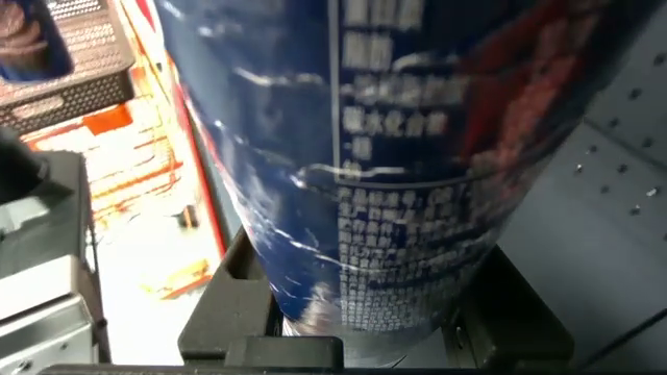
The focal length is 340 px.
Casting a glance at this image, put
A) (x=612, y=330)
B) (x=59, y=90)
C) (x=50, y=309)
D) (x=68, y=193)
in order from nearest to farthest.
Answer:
(x=612, y=330), (x=50, y=309), (x=68, y=193), (x=59, y=90)

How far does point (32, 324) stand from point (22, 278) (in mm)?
54

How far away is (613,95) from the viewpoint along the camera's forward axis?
0.233m

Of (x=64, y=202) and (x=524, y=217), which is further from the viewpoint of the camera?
(x=64, y=202)

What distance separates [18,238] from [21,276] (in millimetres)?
65

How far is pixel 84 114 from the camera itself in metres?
0.633

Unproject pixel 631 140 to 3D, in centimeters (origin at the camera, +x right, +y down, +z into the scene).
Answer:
(20.0, -3.0, 23.1)

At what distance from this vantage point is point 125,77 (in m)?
0.622

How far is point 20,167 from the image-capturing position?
0.427 meters

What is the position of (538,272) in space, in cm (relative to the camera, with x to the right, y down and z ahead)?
(15.7, 6.7, 26.3)

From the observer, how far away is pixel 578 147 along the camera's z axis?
267mm

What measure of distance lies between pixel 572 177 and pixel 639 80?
0.086 meters

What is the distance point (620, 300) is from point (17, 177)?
0.630m

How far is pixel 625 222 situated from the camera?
0.824ft

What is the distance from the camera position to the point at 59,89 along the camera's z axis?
1.927 feet

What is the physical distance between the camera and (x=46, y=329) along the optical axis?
1.155 feet

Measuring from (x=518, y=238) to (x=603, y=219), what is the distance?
0.202ft

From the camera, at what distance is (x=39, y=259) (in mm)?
390

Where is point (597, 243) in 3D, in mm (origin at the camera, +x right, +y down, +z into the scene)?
(210, 46, 273)

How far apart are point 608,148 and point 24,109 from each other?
2.630 ft

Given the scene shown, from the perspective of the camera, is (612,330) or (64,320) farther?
(64,320)

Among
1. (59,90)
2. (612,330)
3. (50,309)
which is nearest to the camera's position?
(612,330)

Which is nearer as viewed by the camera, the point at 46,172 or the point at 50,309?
the point at 50,309
